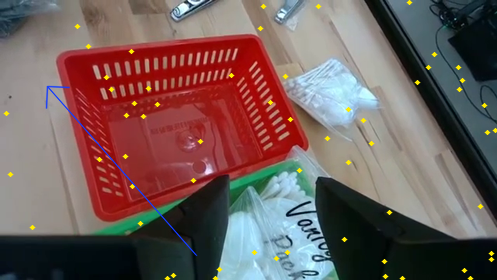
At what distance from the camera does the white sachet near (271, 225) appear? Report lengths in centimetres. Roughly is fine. 17
